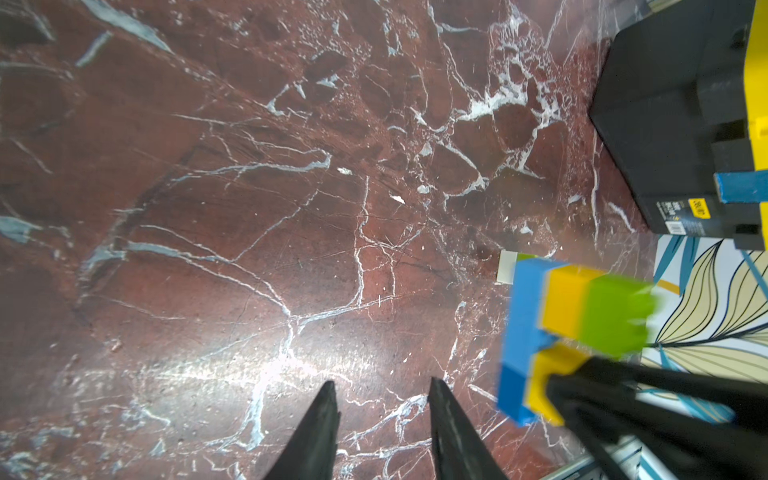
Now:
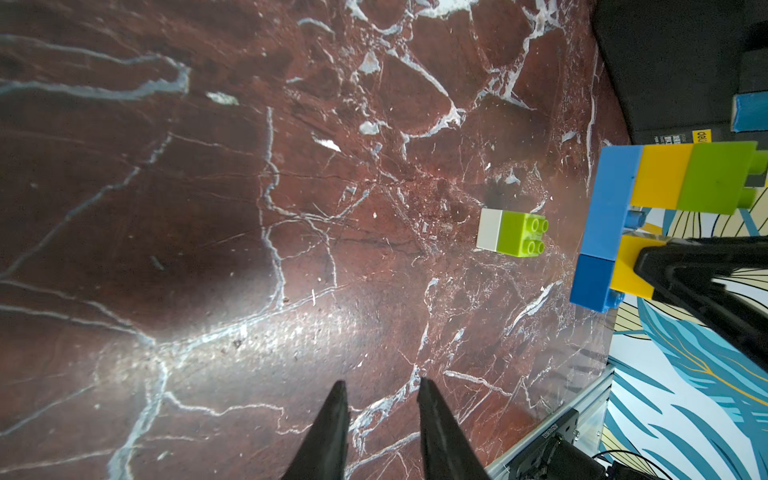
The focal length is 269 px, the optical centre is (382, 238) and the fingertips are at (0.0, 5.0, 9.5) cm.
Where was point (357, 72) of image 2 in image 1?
[418, 155]
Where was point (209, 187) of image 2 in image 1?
[331, 221]
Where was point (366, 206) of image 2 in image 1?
[418, 240]
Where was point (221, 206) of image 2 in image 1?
[335, 233]
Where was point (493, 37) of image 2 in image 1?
[509, 130]
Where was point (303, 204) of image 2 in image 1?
[379, 236]
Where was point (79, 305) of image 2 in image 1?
[260, 282]
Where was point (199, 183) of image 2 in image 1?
[326, 218]
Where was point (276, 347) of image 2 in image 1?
[353, 332]
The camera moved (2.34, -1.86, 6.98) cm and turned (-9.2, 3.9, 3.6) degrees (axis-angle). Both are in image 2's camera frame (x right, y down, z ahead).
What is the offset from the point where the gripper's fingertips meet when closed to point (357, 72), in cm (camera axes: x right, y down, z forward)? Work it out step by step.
Same point in image 1: (418, 155)
Lens distortion: small
Without the rotation = (418, 155) rotated by (9.2, -3.9, -3.6) degrees = (394, 104)
Shift in x = 394 - 357 = 37 px
Pixels from centre = 394 - 382 = 12 px
Depth = (focal length × move right - pixels from centre × move ahead) / shift = (269 × 2.34 - 12 × 6.98) / 37 = (629.46 - 83.76) / 37 = 545.7 / 37 = 14.7 cm
Right of the camera ≈ -1.4 cm
Down from the camera ≈ -8.5 cm
Offset = (right, down, depth) - fingertips = (-1.4, -8.5, 14.7) - (0.0, 5.0, 9.5) = (-1.4, -13.5, 5.2) cm
Would closing now pinch that exact spot? no
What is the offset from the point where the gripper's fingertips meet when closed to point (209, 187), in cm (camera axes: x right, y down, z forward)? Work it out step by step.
Same point in image 1: (331, 221)
Lens distortion: small
Without the rotation = (331, 221) rotated by (9.2, -3.9, -3.6) degrees = (308, 180)
Shift in x = 308 - 209 = 99 px
Pixels from centre = 308 - 382 = -74 px
Depth = (focal length × move right - pixels from centre × move ahead) / shift = (269 × 2.34 - (-74) × 6.98) / 99 = (629.46 - (-516.52)) / 99 = 1145.98 / 99 = 11.6 cm
Right of the camera = (x - centre x) × depth / focal length = (209 - 382) × 11.6 / 269 = -7.5 cm
Down from the camera = (y - centre y) × depth / focal length = (187 - 238) × 11.6 / 269 = -2.2 cm
Offset = (right, down, depth) - fingertips = (-7.5, -2.2, 11.6) - (0.0, 5.0, 9.5) = (-7.5, -7.2, 2.1) cm
Would closing now pinch that exact spot? no
